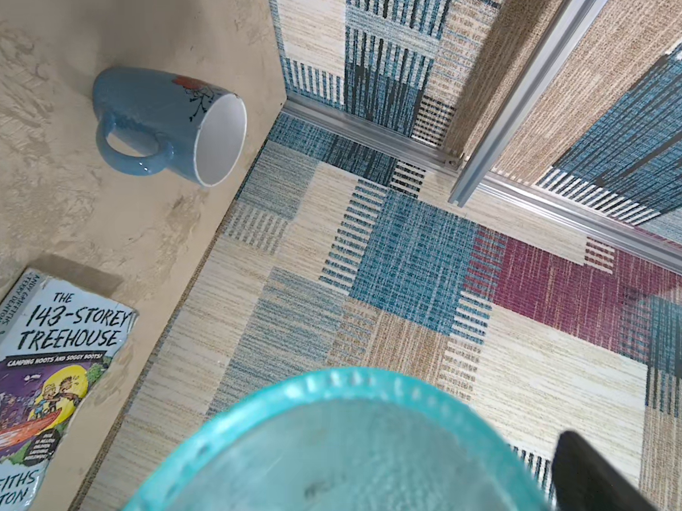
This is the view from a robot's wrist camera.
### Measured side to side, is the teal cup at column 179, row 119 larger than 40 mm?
Yes

